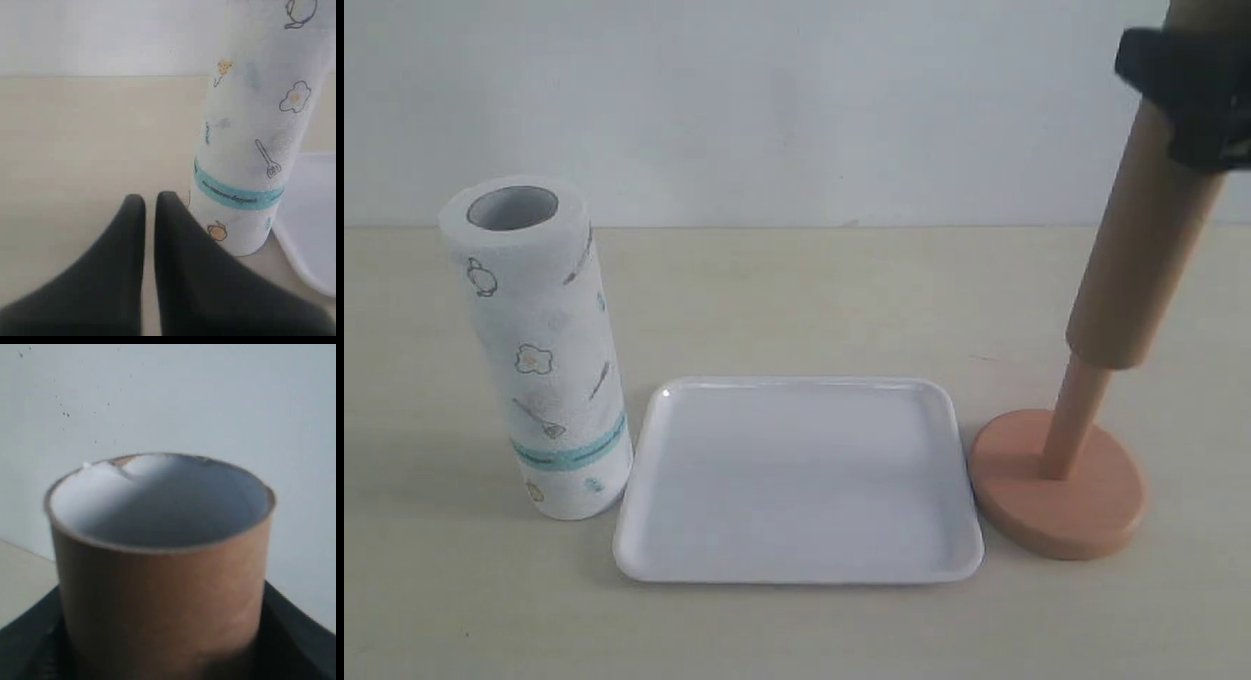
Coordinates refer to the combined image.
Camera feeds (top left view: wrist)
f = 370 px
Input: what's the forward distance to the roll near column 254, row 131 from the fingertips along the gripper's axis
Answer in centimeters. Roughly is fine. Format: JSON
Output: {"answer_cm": 15}
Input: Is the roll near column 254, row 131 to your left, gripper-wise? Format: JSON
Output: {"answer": false}
